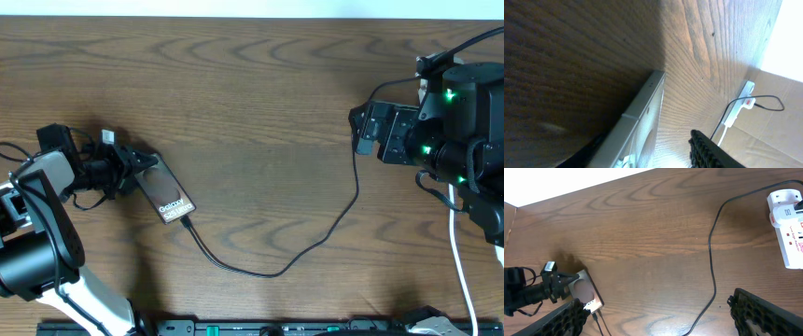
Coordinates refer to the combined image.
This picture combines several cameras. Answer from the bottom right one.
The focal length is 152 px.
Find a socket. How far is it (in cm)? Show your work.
Location: (788, 230)
Edges: (785, 189), (785, 266)
Size in pixels = 266 − 189 = 77 px
Actual size ≈ 20.0 cm
Depth = focal length × actual size / size in pixels = 152 × 20.0 / 77 = 39.5 cm
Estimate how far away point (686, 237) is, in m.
0.478
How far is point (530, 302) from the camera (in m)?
0.451
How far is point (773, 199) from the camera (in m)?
0.395
